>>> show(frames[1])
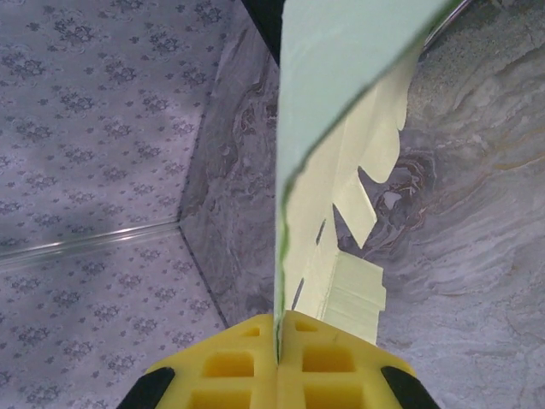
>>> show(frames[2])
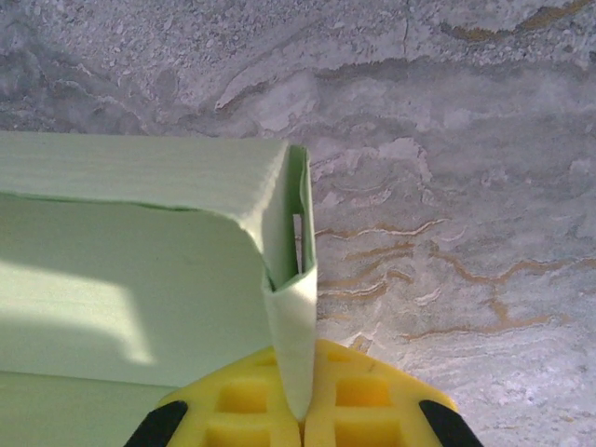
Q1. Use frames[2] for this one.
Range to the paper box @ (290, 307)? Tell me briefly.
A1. That's 0.060 m.

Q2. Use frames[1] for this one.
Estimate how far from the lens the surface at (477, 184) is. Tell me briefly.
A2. The surface at (477, 184) sits about 0.290 m away.

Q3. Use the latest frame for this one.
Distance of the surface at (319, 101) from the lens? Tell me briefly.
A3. It's 0.125 m away.

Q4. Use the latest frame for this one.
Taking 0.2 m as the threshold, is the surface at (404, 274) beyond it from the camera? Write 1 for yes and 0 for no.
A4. 0

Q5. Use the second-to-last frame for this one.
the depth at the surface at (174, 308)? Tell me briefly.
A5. 0.780 m from the camera.

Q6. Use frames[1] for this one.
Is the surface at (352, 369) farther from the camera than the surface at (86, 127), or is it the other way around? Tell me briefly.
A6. I'd go with the surface at (86, 127).

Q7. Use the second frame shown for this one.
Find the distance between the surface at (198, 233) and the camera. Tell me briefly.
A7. 0.121 m or so.

